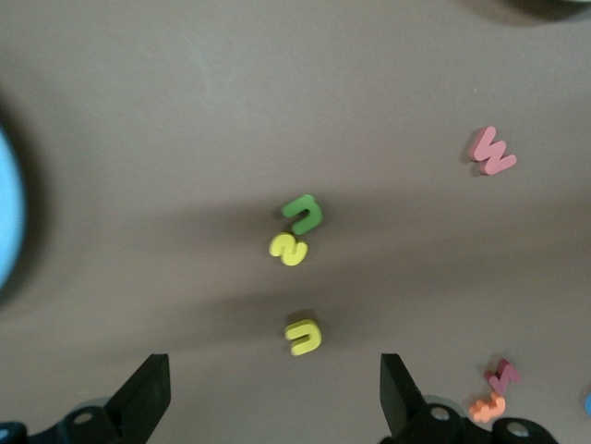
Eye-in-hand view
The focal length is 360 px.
Q: How far does the hand have to reach forward to get level with the blue plate at (11, 180)?
A: About 2 inches
Q: Exercise: find the lateral displacement from the fingertips to the blue plate at (11, 180).
A: Left: 6 inches
